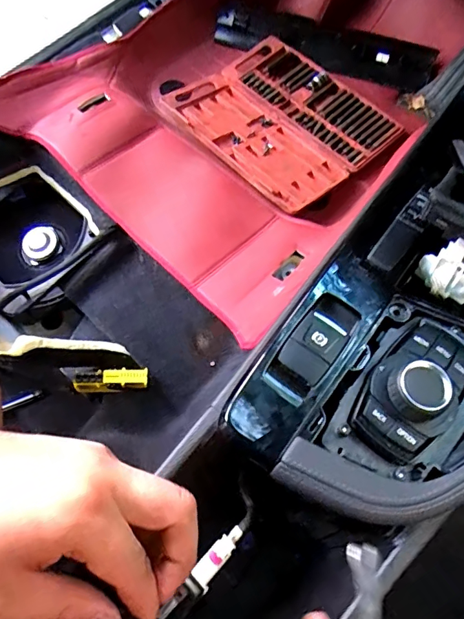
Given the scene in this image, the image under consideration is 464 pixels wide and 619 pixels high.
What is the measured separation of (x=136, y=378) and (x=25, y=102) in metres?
0.467

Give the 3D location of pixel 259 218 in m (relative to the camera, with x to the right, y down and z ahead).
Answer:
(0.040, -0.131, 0.652)

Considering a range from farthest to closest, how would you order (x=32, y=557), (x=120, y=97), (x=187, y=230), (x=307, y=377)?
(x=120, y=97), (x=187, y=230), (x=307, y=377), (x=32, y=557)

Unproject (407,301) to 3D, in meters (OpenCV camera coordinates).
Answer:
(0.141, -0.006, 0.364)

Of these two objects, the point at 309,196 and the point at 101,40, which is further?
the point at 101,40

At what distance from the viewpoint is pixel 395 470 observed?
30.6 cm

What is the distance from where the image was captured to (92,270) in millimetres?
673

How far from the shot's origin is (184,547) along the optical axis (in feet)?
0.793

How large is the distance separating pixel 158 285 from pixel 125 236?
8.9cm

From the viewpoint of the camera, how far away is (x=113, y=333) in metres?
0.637

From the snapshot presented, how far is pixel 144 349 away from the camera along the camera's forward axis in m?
0.636

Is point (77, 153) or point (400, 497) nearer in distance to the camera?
point (400, 497)

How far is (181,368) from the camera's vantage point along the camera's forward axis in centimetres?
62.4

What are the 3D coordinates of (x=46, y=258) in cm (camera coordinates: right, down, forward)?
(-30.0, -8.2, 73.1)

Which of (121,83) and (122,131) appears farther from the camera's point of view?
(121,83)

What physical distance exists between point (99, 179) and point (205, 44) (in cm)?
40.1

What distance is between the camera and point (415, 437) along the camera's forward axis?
307 millimetres

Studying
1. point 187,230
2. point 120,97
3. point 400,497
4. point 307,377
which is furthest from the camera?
point 120,97

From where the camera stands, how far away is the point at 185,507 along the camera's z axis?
0.802 ft

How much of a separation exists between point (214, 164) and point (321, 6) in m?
0.441

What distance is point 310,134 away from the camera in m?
0.765

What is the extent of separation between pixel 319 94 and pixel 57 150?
457mm

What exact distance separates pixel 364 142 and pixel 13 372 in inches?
25.43
